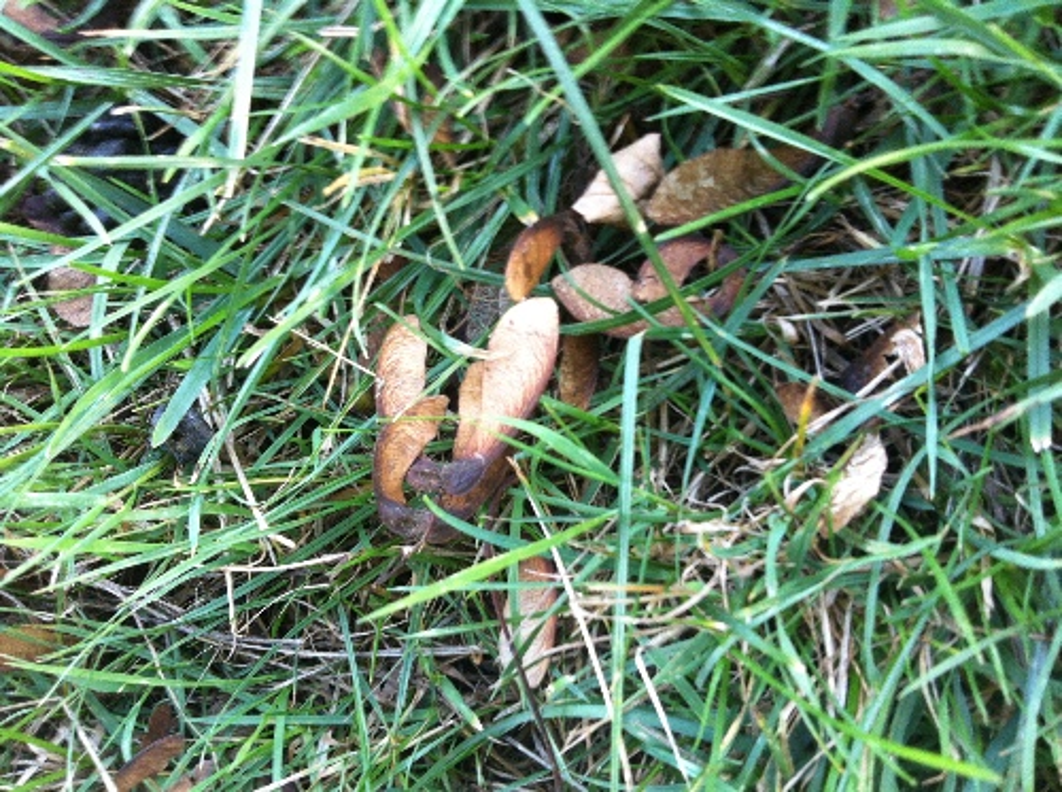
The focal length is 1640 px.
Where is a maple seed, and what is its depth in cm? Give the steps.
Position in the image: (506, 381)
Opposite edges: (455, 483), (549, 298)
Span in the image = sqrt((549 - 455)**2 + (483 - 298)**2) = 208 px
True span ~ 3.5 cm
Depth = focal length * true span / span in the image = 1640 * 3.5 / 208 = 27.6 cm
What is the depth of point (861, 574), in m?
0.271
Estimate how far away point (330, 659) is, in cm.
30.0
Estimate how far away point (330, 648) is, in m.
0.301
